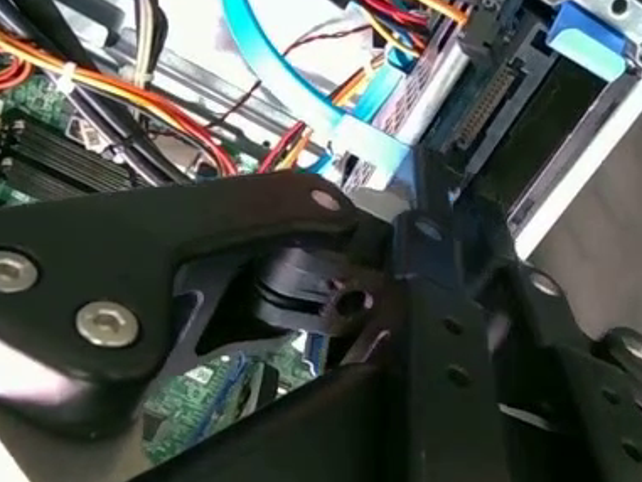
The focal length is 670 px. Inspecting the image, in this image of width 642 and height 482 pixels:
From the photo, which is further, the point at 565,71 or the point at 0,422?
the point at 565,71

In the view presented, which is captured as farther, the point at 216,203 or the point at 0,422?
the point at 216,203

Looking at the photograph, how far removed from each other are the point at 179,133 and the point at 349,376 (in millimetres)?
222

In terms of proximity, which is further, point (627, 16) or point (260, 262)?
point (627, 16)

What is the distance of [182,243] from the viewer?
0.292 ft

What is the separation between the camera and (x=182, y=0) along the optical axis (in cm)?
29.9

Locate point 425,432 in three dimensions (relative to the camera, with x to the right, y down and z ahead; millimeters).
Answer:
(11, 21, 71)

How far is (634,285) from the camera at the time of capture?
0.683 ft

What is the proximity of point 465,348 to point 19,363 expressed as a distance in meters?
0.05

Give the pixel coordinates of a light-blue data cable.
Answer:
(240, 10)

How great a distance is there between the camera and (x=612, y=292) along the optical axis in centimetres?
22.2

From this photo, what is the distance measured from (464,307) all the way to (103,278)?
0.05 meters

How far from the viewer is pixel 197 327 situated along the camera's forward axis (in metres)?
0.10

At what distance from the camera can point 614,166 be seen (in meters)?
0.27

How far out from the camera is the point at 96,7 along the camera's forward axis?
296mm

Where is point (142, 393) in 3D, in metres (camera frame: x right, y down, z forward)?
(-0.019, 0.016, 0.073)

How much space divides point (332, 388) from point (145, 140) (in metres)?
0.19

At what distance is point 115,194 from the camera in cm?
9.2
